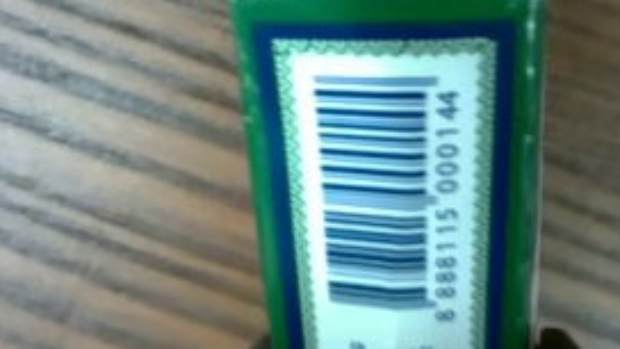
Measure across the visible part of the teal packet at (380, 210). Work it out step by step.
Actual size ≈ 2.8 cm
Edge pixels: (256, 208), (537, 213)
Size in pixels = √((537 − 256)² + (213 − 208)²) = 281 px
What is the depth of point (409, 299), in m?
0.075
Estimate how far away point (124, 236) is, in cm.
10.4
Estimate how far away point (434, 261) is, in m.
0.073
